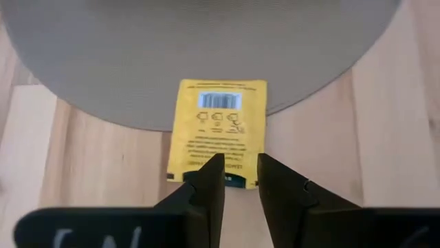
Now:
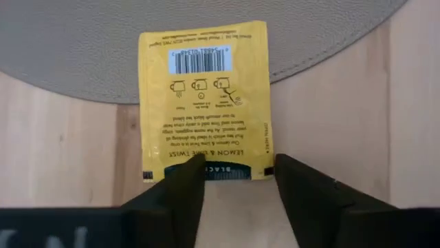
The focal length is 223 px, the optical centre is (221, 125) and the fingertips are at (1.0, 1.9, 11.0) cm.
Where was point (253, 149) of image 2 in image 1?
[249, 165]
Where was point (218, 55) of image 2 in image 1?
[232, 98]
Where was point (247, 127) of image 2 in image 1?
[247, 149]
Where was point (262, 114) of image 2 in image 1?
[257, 140]
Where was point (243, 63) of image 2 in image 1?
[248, 105]
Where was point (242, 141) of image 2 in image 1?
[242, 158]
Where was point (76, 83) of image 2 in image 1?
[134, 117]
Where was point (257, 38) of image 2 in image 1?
[259, 90]
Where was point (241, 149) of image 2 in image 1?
[241, 164]
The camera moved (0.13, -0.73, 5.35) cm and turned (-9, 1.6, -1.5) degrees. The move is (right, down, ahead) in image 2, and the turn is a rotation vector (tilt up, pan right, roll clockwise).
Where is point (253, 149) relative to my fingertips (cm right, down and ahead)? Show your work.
In image 1: (249, 165)
Lens distortion: small
With the camera's turn undone = (249, 165) rotated by (9, -1.6, 1.5) degrees = (242, 130)
Parallax in y = 130 − 149 = -19 px
Pixels from centre = 130 − 125 = 5 px
Depth = (focal length × move down − pixels from centre × move ahead) ÷ parallax = (223 × (-0.73) − 5 × 5.35) ÷ (-19) = (-162.79 − 26.75) ÷ (-19) = -189.54 ÷ (-19) = 10.0 cm
Right of the camera = (x − centre x) × depth ÷ focal length = (253 − 221) × 10.0 ÷ 223 = 1.4 cm
Down from the camera = (y − centre y) × depth ÷ focal length = (149 − 125) × 10.0 ÷ 223 = 1.1 cm
Offset = (right, down, depth) − fingertips = (1.4, 1.1, 10.0) − (1.0, 1.9, 11.0) = (0.4, -0.8, -1.0) cm
If I closed now, would that point be between the fingertips? maybe
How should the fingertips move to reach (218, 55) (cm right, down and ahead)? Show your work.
In image 1: (232, 98)
Lens distortion: small
With the camera's turn undone = (232, 98) rotated by (9, -1.6, 1.5) degrees = (227, 62)
Parallax in x = 227 − 218 = 9 px, too small to triangulate
Estimated depth ≈ 10.1 cm
Right of the camera = (x − centre x) × depth ÷ focal length = (218 − 221) × 10.1 ÷ 223 = -0.1 cm
Down from the camera = (y − centre y) × depth ÷ focal length = (55 − 125) × 10.1 ÷ 223 = -3.2 cm
Offset = (right, down, depth) − fingertips = (-0.1, -3.2, 10.1) − (1.0, 1.9, 11.0) = (-1.1, -5.1, -0.9) cm
If I closed now, would that point be between the fingertips? no
